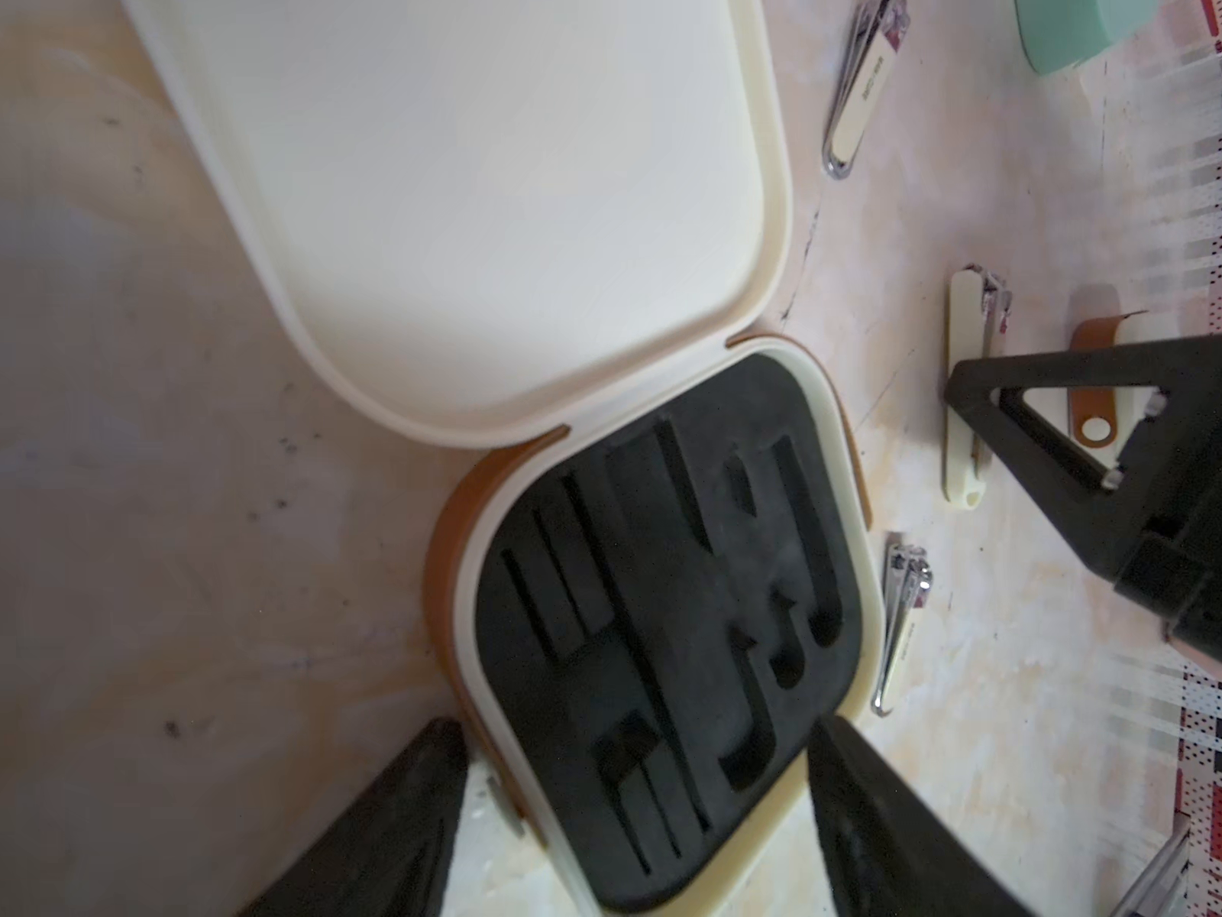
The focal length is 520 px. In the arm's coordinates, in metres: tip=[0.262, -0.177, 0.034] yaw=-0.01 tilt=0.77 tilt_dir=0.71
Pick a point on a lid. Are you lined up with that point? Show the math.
Lid: pixel (502, 183)
Where the gripper would land, going straight down: (601, 720)
Offset right in the image: about -0.022 m
Offset up in the image: about 0.096 m
Image right, in the arm's axes = (cos(yaw), sin(yaw)) = (cos(-0.01), sin(-0.01)) = (1.000, -0.010)
Image up, in the arm's axes = (-sin(yaw), cos(yaw)) = (0.010, 1.000)
Move = offset right * image right + offset up * image up = -0.022 * (1.000, -0.010) + 0.096 * (0.010, 1.000) = (-0.021, 0.096) m
Target = tip + move = (0.262, -0.177) + (-0.021, 0.096) = (0.241, -0.081) m
Distance to move = sqrt((-0.021)^2 + 0.096^2) = 0.098 m
Lined up (within 0.02 m)? 0.098 >= 0.02, so no
